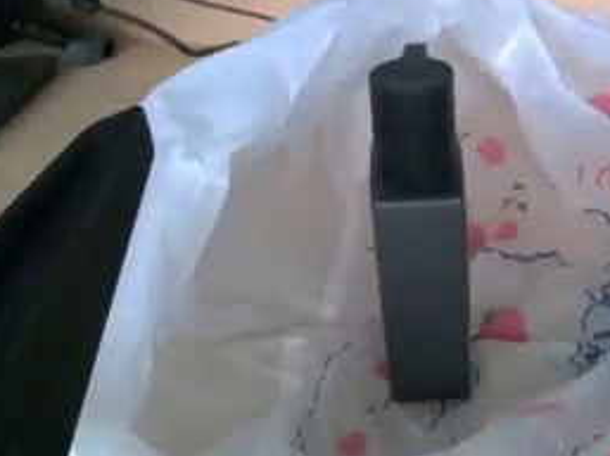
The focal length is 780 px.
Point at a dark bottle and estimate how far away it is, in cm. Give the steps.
Pixel: (418, 243)
Opposite edges: (373, 227), (465, 219)
Span in pixels = sqrt((465 - 373)^2 + (227 - 219)^2) = 92 px
Physical span ≈ 3.2 cm
Depth = focal length * physical span / span in pixels = 780 * 3.2 / 92 = 27.1 cm
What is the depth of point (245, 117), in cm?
28.0
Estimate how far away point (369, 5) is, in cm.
32.9
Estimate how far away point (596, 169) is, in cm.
37.9
